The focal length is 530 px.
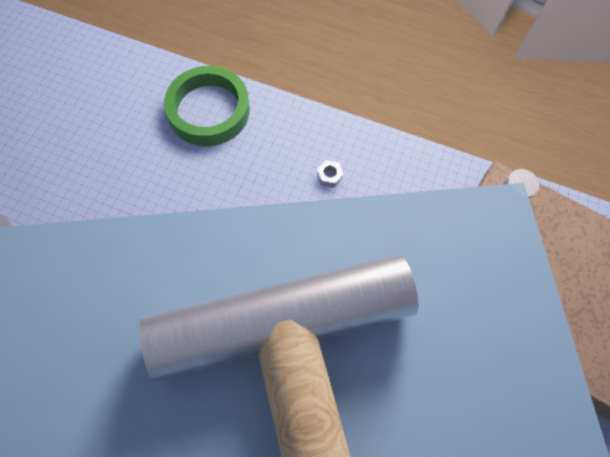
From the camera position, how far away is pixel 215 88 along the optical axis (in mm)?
649

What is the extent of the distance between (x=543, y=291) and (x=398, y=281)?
0.249 feet

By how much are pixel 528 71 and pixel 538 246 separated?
158.3 cm

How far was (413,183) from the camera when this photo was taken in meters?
0.609

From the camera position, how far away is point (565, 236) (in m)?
0.551

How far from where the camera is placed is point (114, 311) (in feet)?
0.762

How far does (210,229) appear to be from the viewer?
249 mm

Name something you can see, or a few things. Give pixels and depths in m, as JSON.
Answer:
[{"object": "hammer", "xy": [288, 358], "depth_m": 0.203}, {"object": "nut", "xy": [329, 168], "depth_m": 0.605}]

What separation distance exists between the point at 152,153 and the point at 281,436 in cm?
47.7

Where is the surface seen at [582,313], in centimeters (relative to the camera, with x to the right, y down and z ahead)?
(26.6, 8.1, 52.1)

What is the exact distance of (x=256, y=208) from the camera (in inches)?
9.98

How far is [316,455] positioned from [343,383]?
39 millimetres

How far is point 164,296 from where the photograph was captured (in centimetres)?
23.6

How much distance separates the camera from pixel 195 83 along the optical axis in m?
0.640

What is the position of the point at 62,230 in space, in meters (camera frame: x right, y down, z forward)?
(-0.115, 0.001, 0.246)
